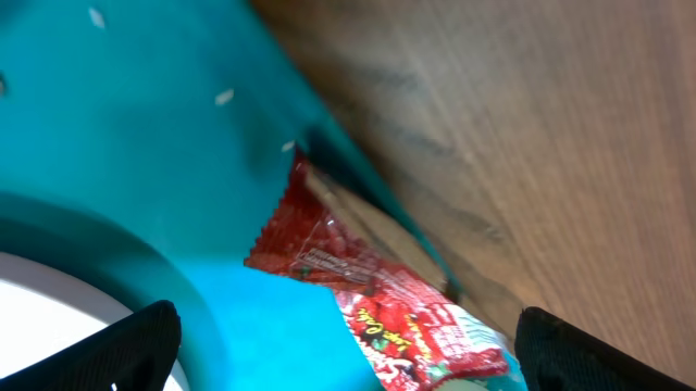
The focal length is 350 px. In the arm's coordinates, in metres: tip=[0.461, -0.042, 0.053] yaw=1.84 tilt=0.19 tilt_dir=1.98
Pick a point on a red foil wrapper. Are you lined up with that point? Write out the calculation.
Red foil wrapper: pixel (325, 255)
Where the gripper would land: (330, 256)
Error right in the picture ≈ -0.002 m
Error up in the picture ≈ 0.000 m
Picture right, in the arm's axes = (cos(yaw), sin(yaw)) = (cos(1.84), sin(1.84)) = (-0.266, 0.964)
Picture up, in the arm's axes = (-sin(yaw), cos(yaw)) = (-0.964, -0.266)
Move = error right × picture right + error up × picture up = -0.002 × (-0.266, 0.964) + 0.000 × (-0.964, -0.266) = (0.001, -0.002) m
Goal = tip + move = (0.461, -0.042) + (0.001, -0.002) = (0.462, -0.044) m
Length of the move = √(0.001² + (-0.002)²) = 0.002 m
Lined up (within 0.02 m)? 0.002 < 0.02, so yes
